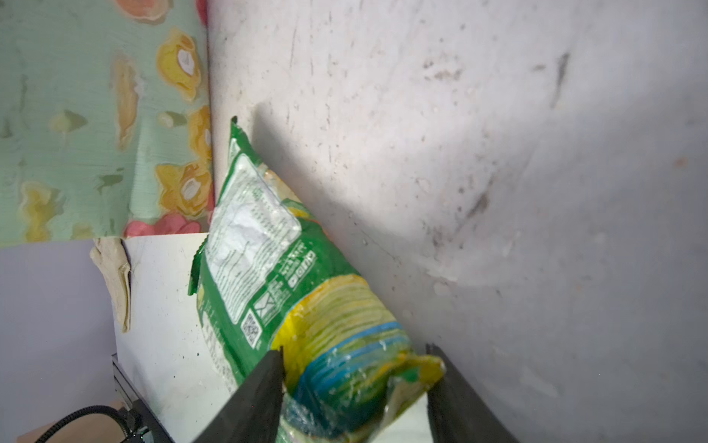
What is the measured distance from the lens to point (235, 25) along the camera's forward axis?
6.10 inches

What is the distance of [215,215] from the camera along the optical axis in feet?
0.406

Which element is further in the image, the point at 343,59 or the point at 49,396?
the point at 49,396

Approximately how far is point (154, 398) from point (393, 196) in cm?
45.3

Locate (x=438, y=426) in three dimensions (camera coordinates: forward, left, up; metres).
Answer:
(0.083, -0.027, -0.061)

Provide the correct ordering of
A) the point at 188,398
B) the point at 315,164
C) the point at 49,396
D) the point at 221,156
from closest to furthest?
1. the point at 315,164
2. the point at 221,156
3. the point at 188,398
4. the point at 49,396

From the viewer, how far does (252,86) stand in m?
0.149

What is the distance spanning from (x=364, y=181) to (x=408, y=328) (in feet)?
0.194

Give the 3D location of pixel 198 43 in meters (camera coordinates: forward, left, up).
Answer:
(0.162, 0.102, 0.108)

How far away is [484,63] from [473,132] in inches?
0.75

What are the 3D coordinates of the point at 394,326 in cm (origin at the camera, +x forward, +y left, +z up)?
(9.1, -1.4, -3.4)

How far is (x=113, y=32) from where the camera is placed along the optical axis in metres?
0.124

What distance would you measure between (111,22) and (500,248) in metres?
0.199

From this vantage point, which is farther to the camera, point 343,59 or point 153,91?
point 153,91

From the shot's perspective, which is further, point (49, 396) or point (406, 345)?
point (49, 396)

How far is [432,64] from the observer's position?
8.7cm

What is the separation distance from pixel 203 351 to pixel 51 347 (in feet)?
1.711

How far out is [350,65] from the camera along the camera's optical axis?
4.19 inches

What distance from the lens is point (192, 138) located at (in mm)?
162

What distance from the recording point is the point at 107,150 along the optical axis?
12.7 centimetres

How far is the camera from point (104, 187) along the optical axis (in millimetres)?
128

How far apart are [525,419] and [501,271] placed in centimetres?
4.4

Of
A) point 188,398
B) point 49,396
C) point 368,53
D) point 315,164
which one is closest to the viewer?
point 368,53
